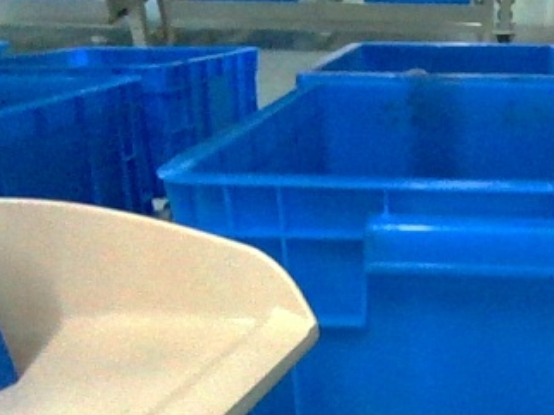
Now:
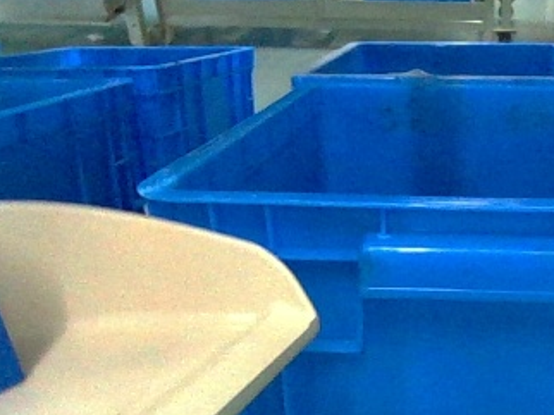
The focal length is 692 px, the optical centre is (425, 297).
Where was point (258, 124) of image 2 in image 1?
[266, 117]
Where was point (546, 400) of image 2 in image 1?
[539, 372]
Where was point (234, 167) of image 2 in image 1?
[244, 157]
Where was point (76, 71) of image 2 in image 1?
[86, 69]
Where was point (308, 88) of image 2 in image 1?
[312, 85]
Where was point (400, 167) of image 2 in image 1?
[400, 162]
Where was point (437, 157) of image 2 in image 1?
[437, 152]
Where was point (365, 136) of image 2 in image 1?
[367, 132]
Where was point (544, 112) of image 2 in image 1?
[540, 109]
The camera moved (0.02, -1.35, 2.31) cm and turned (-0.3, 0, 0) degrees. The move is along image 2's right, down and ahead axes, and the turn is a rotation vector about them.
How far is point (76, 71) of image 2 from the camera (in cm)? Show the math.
In image 1: (86, 69)
Lens distortion: small
Corrected for the turn = (86, 69) rotated by (0.3, 0, 0) degrees = (85, 65)
Parallax in x = 85 - 76 = 9 px, too small to triangulate
Estimated depth ≈ 76.5 cm
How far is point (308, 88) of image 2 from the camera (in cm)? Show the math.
In image 1: (312, 85)
Lens distortion: small
Corrected for the turn = (312, 85) rotated by (0.3, 0, 0) degrees = (312, 81)
Parallax in y = 81 - 88 = -7 px, too small to triangulate
Estimated depth ≈ 68.9 cm
